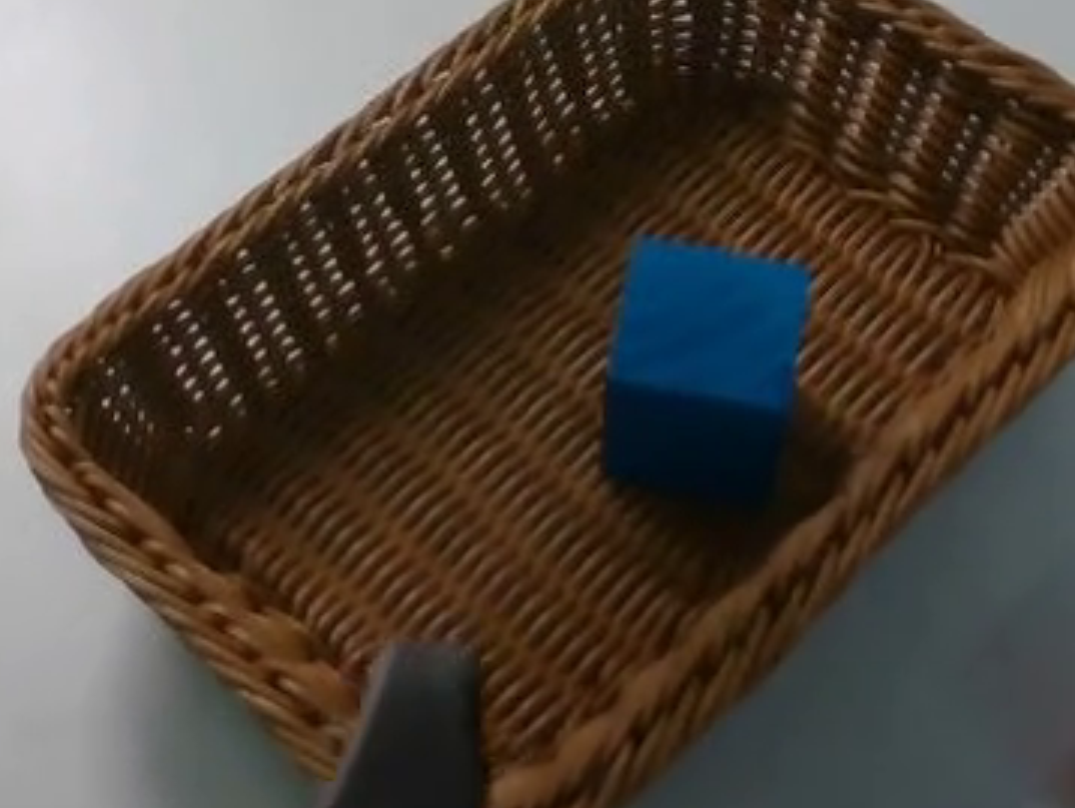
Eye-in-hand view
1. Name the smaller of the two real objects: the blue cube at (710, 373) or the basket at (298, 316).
blue cube
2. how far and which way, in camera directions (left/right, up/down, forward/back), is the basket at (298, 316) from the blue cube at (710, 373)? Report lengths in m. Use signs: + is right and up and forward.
-0.113, 0.014, 0.061
